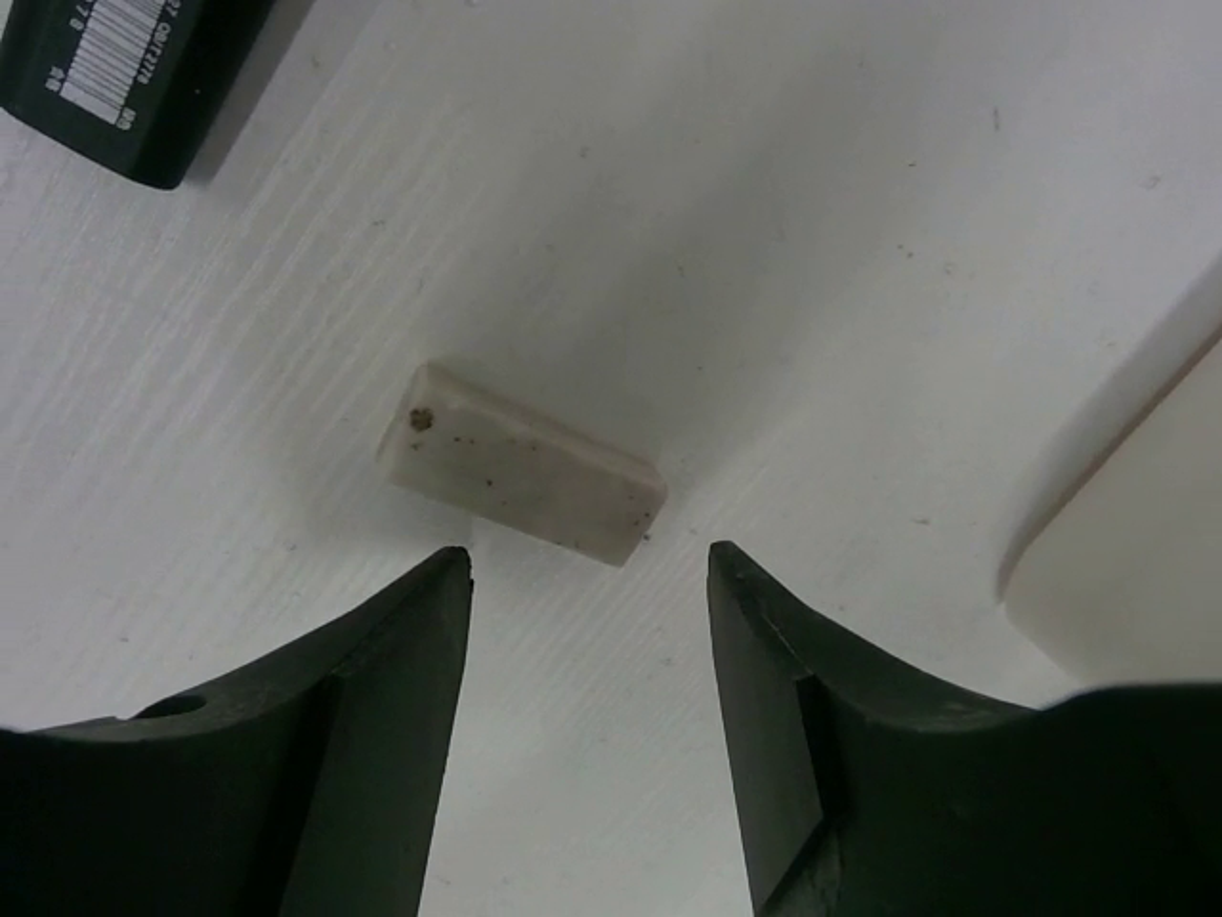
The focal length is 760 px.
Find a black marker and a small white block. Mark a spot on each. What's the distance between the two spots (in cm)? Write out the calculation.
Black marker: at (125, 81), depth ≈ 9.9 cm
Small white block: at (461, 444), depth ≈ 13.7 cm
Gap across the image ≈ 6.0 cm
Depth gap = 13.7 - 9.9 = 3.8 cm
Straight-line distance = √(gap across the image² + depth gap²) = √(6.0² + 3.8²) = 7.1 cm
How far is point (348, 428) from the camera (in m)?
0.140
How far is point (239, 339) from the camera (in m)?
0.128
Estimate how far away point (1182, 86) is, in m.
0.153
